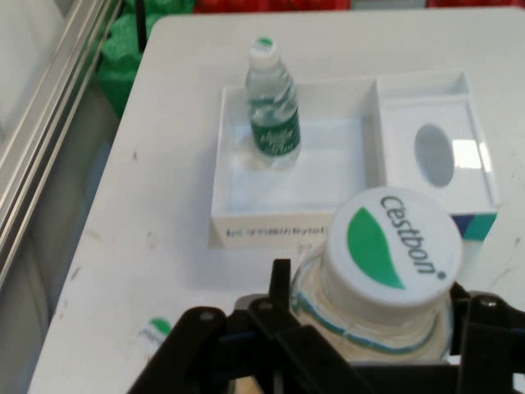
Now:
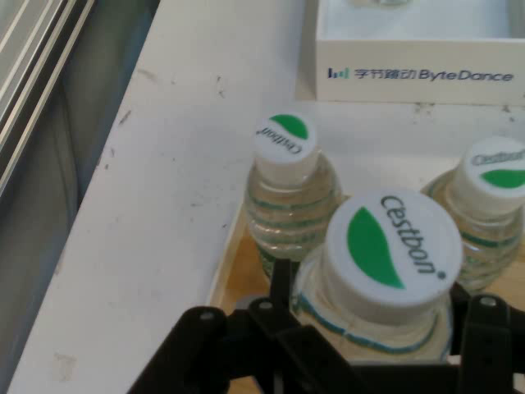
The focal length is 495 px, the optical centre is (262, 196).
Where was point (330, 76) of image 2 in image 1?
[229, 235]
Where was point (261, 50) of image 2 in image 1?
[182, 208]
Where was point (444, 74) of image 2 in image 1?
[310, 229]
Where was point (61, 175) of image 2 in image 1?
[32, 302]
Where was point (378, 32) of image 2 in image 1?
[270, 189]
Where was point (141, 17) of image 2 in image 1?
[100, 151]
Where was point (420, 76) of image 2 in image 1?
[293, 232]
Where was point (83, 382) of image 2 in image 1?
out of view
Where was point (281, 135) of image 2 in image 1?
[155, 334]
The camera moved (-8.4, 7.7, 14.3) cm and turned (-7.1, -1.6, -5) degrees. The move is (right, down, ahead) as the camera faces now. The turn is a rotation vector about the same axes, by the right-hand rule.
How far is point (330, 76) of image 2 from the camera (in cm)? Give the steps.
Match in image 1: (229, 235)
Lens distortion: small
Without the rotation = (229, 235) rotated by (7.1, 1.6, 5) degrees = (242, 171)
Parallax in y = 171 - 76 = 95 px
Pixels from centre = 171 - 196 = -25 px
Depth = (focal length · move down - pixels from centre · move ahead) / parallax = (495 · 7.7 - (-25) · 14.3) / 95 = (3811.5 - (-357.5)) / 95 = 4169 / 95 = 43.9 cm
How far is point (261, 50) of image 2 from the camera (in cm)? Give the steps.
Match in image 1: (182, 208)
Lens distortion: small
Without the rotation = (182, 208) rotated by (7.1, 1.6, 5) degrees = (198, 140)
Parallax in y = 140 - 50 = 90 px
Pixels from centre = 140 - 196 = -56 px
Depth = (focal length · move down - pixels from centre · move ahead) / parallax = (495 · 7.7 - (-56) · 14.3) / 90 = (3811.5 - (-800.8)) / 90 = 4612.3 / 90 = 51.2 cm
